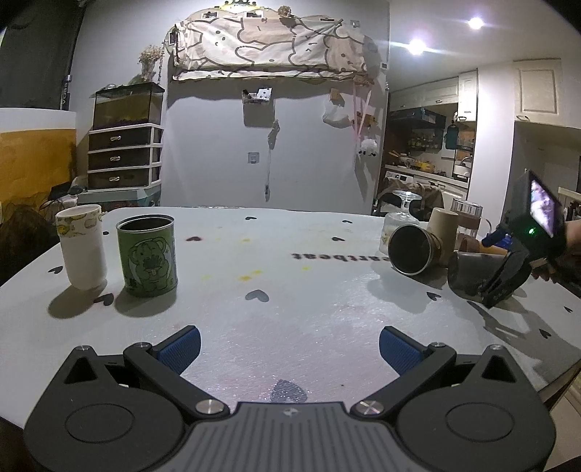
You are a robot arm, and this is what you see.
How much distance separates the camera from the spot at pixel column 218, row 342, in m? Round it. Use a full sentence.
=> In this image, the depth of the spot at pixel column 218, row 342 is roughly 0.24 m.
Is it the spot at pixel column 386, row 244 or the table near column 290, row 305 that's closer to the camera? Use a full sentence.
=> The nearer to the camera, of the spot at pixel column 386, row 244 and the table near column 290, row 305, is the table near column 290, row 305.
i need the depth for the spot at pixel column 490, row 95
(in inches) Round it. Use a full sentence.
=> Relative to the camera, the spot at pixel column 490, row 95 sits at a depth of 54 in.
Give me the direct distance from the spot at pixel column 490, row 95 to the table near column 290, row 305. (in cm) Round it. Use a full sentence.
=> In the real scene, the spot at pixel column 490, row 95 and the table near column 290, row 305 are separated by 234 cm, point to point.
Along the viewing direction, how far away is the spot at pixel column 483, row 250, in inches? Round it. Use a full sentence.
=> Measured from the camera, the spot at pixel column 483, row 250 is 16 in away.
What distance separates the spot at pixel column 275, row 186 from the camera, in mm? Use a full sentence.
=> The distance between the lens and the spot at pixel column 275, row 186 is 1329 mm.
